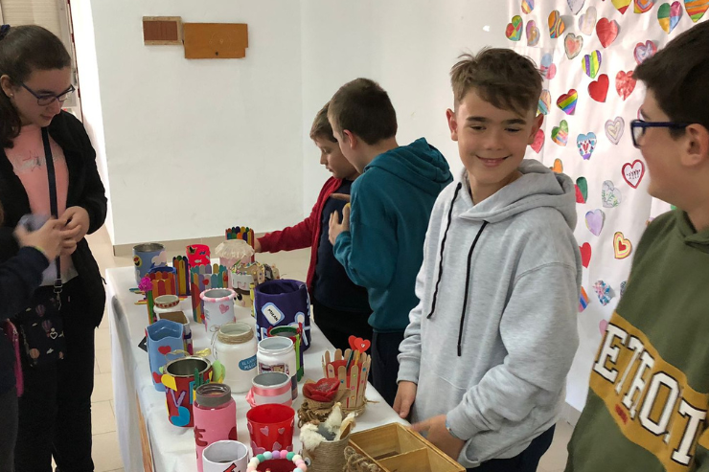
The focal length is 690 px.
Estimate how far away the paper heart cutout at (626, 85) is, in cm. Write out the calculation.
Opposite edges: (624, 71), (625, 100)
Physical size ≈ 10.5 cm
Size in pixels = √((625 − 624)² + (100 − 71)²) = 29 px
Distance = focal length × physical size / size in pixels = 690 × 10.5 / 29 = 249.8 cm
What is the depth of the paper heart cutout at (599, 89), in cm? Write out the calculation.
Opposite edges: (600, 74), (600, 102)
Physical size ≈ 10.9 cm
Size in pixels = 102 − 74 = 28 px
Distance = focal length × physical size / size in pixels = 690 × 10.9 / 28 = 268.6 cm
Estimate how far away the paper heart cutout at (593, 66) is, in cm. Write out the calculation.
Opposite edges: (597, 49), (589, 77)
Physical size ≈ 11.0 cm
Size in pixels = √((597 − 589)² + (77 − 49)²) = 29 px
Distance = focal length × physical size / size in pixels = 690 × 11.0 / 29 = 261.7 cm
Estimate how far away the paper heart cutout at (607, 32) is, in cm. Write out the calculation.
Opposite edges: (604, 17), (604, 47)
Physical size ≈ 11.3 cm
Size in pixels = 47 − 17 = 30 px
Distance = focal length × physical size / size in pixels = 690 × 11.3 / 30 = 259.9 cm
